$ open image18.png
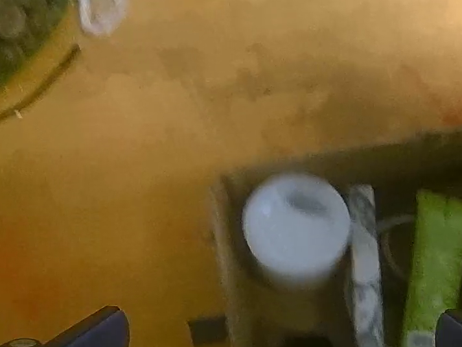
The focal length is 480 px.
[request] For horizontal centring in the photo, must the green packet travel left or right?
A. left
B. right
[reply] A
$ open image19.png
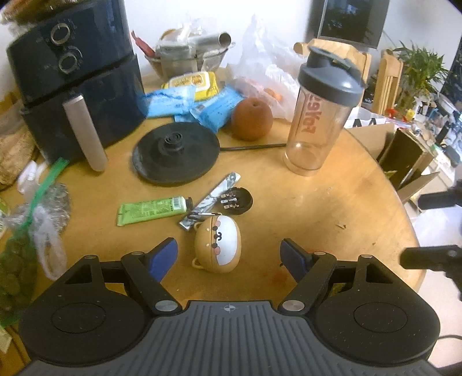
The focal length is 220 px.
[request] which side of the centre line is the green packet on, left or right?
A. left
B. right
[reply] A
